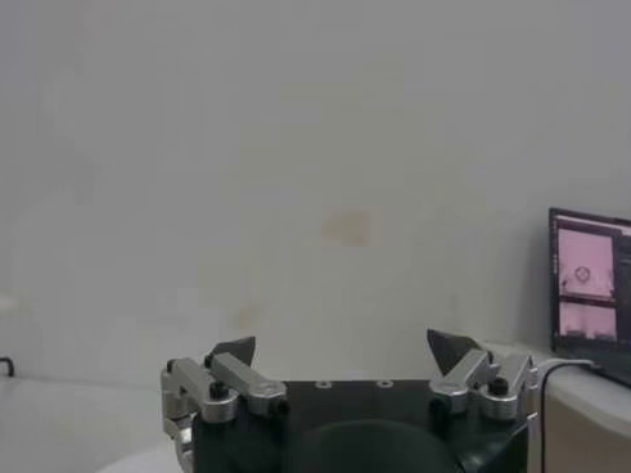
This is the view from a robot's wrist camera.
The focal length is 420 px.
The distance between the camera and pixel (431, 297) comes out to 0.745 m.
The range from the camera to pixel (0, 154) is 0.714 m.
Judging by eye, pixel (491, 256) is 0.756 m from the camera.
